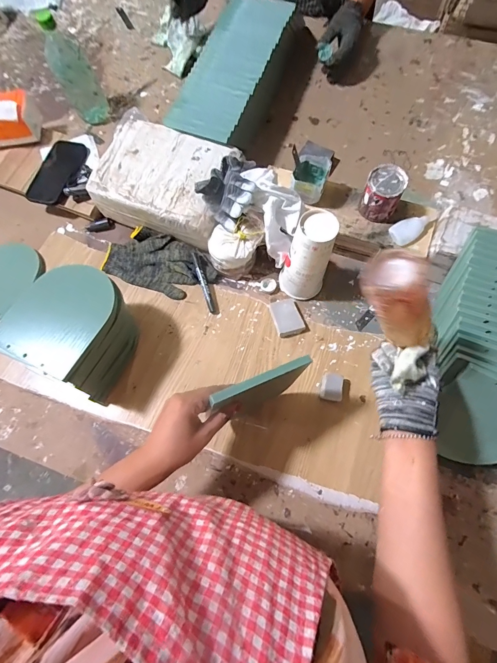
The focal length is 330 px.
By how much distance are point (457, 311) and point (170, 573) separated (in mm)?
489

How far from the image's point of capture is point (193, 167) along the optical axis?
0.645 metres

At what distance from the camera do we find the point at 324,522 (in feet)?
1.698

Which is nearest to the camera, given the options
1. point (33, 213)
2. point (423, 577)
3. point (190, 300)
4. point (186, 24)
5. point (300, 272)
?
point (423, 577)

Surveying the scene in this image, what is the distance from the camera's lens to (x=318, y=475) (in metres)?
0.541

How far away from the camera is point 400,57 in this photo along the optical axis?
2.717 feet

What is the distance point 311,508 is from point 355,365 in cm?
25.3

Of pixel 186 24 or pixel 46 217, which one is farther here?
pixel 186 24

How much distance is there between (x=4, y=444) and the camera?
57.0cm

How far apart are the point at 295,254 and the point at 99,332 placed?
13.23 inches

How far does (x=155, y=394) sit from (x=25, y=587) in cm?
44.2

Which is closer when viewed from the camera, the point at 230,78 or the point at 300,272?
the point at 300,272

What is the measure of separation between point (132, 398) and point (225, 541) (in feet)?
1.369

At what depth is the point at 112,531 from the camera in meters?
0.195

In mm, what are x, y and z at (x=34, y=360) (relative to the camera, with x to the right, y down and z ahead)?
(-313, 43, 484)

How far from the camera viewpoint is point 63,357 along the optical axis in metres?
0.476

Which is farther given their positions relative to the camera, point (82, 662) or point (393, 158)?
point (393, 158)

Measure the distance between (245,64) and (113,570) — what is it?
871 millimetres

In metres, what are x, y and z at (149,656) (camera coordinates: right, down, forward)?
(-0.044, 0.145, 0.147)

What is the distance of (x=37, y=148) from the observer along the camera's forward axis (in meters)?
0.777

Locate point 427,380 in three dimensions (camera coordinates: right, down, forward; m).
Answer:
(0.209, 0.058, 0.386)

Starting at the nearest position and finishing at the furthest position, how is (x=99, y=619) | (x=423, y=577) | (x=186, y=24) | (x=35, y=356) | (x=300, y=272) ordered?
(x=99, y=619) → (x=423, y=577) → (x=35, y=356) → (x=300, y=272) → (x=186, y=24)

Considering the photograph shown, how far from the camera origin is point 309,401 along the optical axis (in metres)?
0.583
